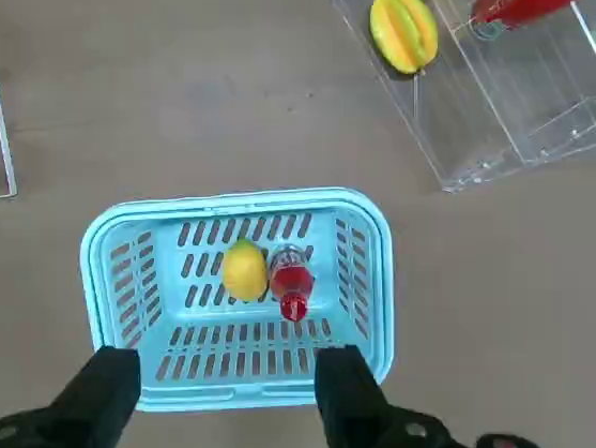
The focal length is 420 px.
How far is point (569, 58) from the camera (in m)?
0.545
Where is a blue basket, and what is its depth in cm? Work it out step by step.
Location: (371, 284)
Endpoints: (86, 310), (393, 291)
Size in the image = √((393 − 86)² + (310 − 291)²) = 308 px
Physical size ≈ 32.2 cm
Depth = focal length × physical size / size in the image = 420 × 32.2 / 308 = 43.9 cm
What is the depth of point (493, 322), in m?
0.615
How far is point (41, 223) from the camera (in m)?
0.610
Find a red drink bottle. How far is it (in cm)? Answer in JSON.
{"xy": [289, 283], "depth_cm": 46.0}
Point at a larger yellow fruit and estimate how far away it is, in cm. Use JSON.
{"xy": [403, 29], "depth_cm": 49.0}
